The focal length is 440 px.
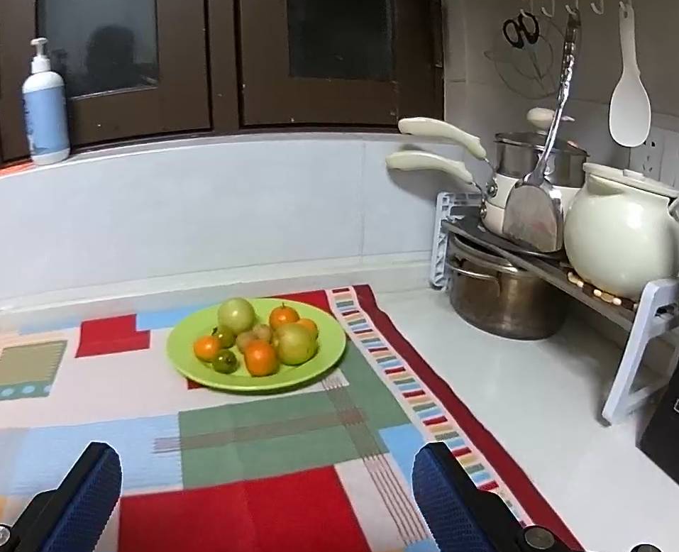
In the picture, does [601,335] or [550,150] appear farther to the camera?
[601,335]

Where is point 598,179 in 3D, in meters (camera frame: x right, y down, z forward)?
(0.277, -0.107, 0.399)

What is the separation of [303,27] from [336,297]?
0.436 metres

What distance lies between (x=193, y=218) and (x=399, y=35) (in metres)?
0.465

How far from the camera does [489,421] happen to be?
1.401 ft

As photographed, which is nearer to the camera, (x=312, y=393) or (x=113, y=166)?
(x=312, y=393)

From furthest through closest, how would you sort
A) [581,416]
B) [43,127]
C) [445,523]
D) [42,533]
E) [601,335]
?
[601,335], [43,127], [581,416], [445,523], [42,533]

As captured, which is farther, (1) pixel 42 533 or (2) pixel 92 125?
(2) pixel 92 125

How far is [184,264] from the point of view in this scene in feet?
2.016

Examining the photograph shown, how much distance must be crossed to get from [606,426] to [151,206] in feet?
2.129

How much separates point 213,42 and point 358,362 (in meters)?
0.506

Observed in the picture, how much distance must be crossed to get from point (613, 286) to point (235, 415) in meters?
0.430

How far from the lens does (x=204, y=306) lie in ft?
2.045

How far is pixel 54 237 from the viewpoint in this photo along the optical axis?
52.7cm

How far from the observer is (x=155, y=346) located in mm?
534

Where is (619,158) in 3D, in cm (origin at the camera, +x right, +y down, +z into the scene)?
(44.0, -19.1, 56.4)

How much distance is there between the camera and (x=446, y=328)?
620 mm

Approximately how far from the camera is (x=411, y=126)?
0.595m

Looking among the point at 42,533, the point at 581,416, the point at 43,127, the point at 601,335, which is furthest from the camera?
the point at 601,335

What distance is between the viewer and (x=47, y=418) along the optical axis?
376 mm

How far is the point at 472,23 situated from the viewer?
2.063 ft

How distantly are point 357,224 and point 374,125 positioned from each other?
0.585ft

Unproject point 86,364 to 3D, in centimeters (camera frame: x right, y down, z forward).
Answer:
(-32.0, 10.8, 48.0)
